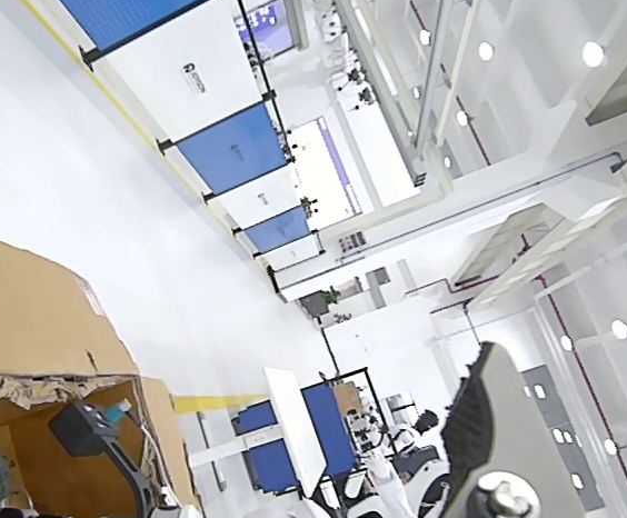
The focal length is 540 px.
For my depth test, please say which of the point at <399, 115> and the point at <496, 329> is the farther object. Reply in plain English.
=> It would be the point at <496, 329>.
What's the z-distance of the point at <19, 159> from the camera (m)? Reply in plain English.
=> It's roughly 2.16 m from the lens.
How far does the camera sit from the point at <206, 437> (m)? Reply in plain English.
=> Estimated at 3.08 m.
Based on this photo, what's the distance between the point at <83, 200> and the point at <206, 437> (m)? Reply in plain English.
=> Close to 1.55 m.
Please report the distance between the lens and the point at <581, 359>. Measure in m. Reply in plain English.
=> Its depth is about 9.31 m.
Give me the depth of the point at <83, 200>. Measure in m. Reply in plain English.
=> The depth is 2.71 m.
